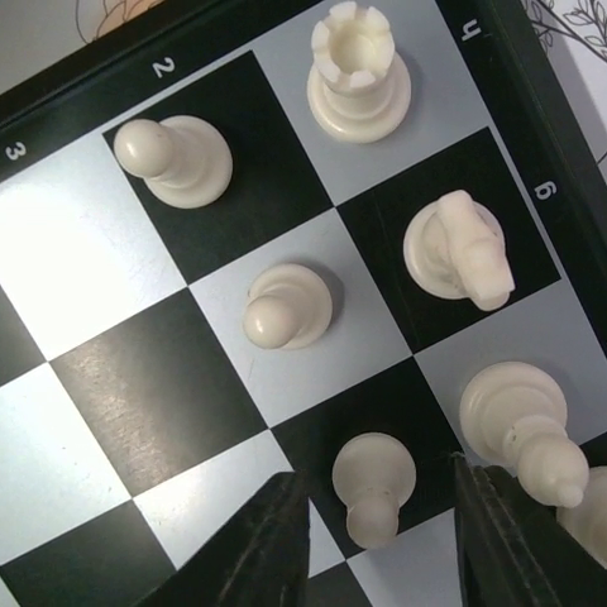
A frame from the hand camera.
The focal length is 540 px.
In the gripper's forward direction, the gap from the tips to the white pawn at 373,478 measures 0.007 metres.
